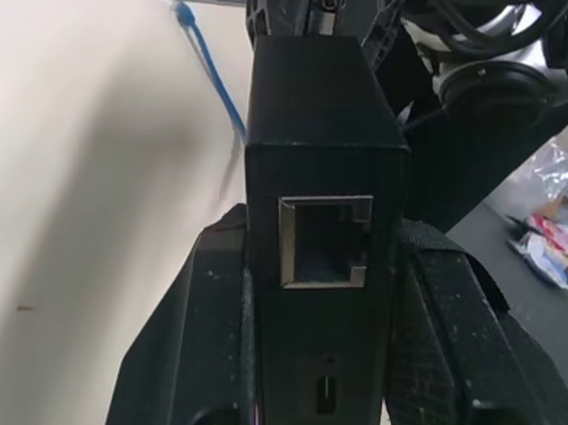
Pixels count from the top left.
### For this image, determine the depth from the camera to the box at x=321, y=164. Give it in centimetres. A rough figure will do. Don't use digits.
Seven centimetres

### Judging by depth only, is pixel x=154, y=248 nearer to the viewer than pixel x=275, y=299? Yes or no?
No

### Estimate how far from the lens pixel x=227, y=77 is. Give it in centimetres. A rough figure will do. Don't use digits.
Forty-five centimetres

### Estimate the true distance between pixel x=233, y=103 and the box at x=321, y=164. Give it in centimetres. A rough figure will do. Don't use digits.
Thirty-five centimetres

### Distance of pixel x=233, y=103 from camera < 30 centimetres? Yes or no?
No

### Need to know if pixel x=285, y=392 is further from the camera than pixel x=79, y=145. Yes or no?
No

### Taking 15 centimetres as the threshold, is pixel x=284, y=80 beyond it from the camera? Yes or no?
No

